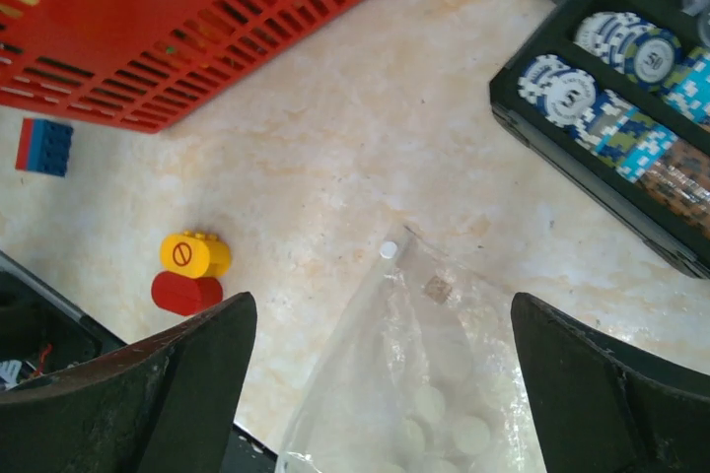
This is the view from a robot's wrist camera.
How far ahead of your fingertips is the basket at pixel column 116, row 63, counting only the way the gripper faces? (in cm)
25.0 cm.
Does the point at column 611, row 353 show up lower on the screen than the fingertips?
Yes.
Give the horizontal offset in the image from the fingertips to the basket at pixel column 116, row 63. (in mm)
Left 221 mm.
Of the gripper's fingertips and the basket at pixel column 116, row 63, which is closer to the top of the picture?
The basket at pixel column 116, row 63.
